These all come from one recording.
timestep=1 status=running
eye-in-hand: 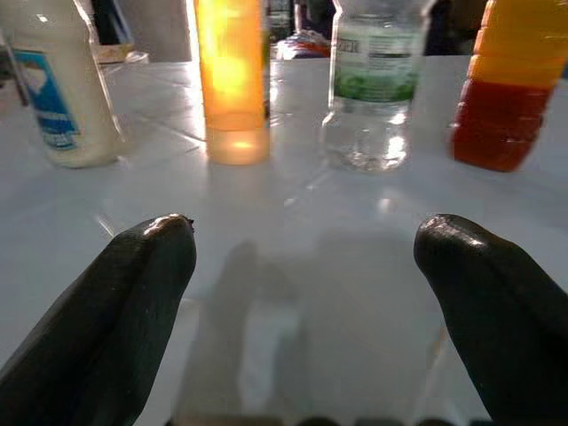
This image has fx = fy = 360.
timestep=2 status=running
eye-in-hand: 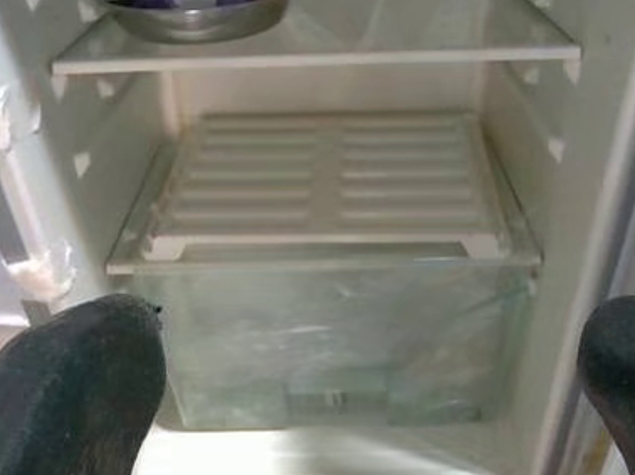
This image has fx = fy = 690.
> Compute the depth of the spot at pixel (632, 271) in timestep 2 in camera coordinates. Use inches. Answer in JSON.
{"result_in": 17.2}
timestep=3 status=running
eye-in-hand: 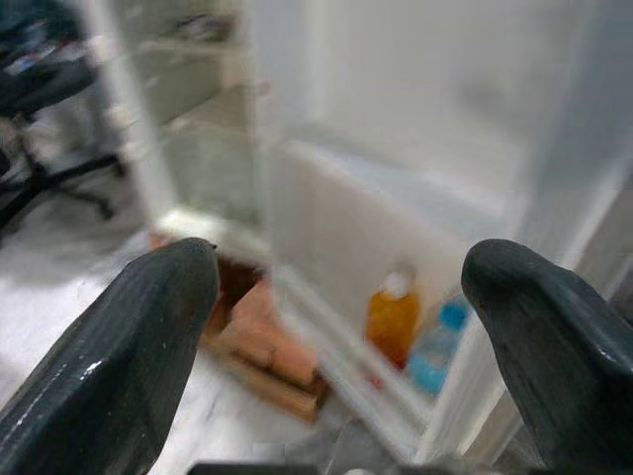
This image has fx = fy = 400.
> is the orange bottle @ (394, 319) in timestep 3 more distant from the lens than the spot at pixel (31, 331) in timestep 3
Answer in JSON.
{"result": false}
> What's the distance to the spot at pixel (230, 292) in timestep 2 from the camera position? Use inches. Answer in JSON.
{"result_in": 24.5}
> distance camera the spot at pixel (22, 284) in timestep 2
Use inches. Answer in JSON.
{"result_in": 19.6}
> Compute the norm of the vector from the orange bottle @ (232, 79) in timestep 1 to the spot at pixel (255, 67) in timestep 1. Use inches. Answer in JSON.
{"result_in": 0.7}
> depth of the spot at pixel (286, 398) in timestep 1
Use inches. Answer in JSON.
{"result_in": 4.8}
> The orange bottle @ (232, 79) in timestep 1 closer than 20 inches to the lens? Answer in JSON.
{"result": true}
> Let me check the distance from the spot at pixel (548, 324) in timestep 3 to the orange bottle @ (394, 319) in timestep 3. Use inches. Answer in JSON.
{"result_in": 18.0}
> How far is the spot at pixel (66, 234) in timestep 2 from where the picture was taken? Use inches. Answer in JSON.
{"result_in": 20.7}
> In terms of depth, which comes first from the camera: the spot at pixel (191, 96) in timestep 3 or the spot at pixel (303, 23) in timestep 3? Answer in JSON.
{"result": "spot at pixel (303, 23) in timestep 3"}
